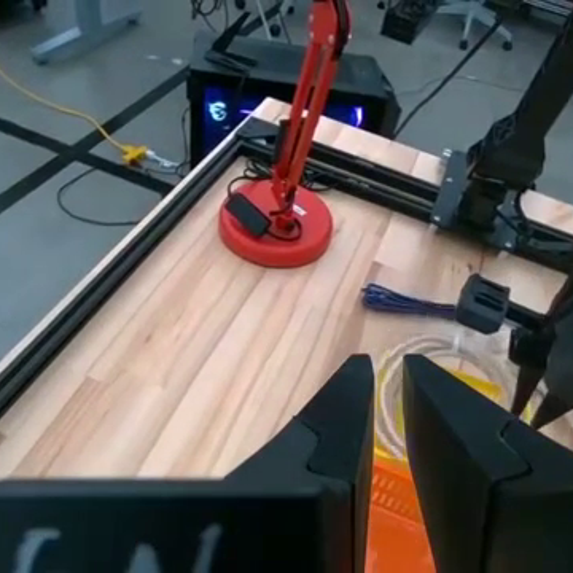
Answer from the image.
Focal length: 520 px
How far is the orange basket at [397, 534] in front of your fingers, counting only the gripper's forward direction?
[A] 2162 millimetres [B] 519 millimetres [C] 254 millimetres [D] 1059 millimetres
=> C
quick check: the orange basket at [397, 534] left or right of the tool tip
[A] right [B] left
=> A
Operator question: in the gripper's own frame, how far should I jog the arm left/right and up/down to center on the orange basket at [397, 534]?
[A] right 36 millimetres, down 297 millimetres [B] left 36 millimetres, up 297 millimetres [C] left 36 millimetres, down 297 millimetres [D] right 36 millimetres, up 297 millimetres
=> A
